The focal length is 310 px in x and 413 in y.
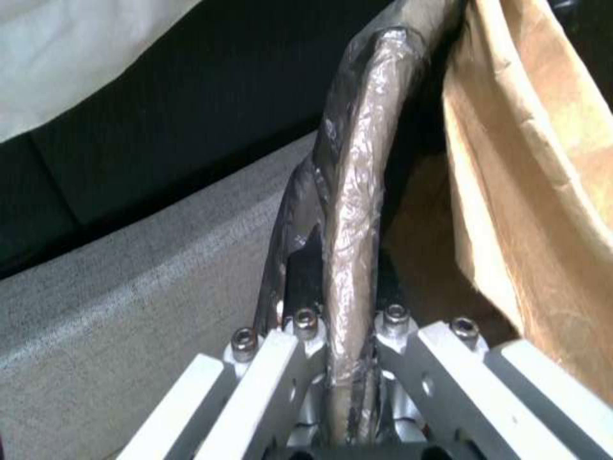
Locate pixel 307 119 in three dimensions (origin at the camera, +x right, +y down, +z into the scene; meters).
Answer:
(0.002, -0.076, 0.284)

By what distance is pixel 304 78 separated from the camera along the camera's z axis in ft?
0.836

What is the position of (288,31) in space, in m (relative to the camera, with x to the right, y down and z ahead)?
(-0.012, -0.106, 0.220)

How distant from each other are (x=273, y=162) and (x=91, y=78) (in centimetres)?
15.2

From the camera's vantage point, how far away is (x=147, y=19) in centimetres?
14.1

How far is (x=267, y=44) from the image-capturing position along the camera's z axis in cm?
21.6

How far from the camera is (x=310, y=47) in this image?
0.792 ft

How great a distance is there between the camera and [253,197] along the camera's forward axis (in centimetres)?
26.2

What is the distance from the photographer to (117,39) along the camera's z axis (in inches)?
5.41

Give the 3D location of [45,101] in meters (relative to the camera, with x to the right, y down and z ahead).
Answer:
(-0.113, -0.042, 0.134)

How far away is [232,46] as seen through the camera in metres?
0.200

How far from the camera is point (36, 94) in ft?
0.426

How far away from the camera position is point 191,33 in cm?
18.1

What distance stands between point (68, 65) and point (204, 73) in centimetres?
8.0
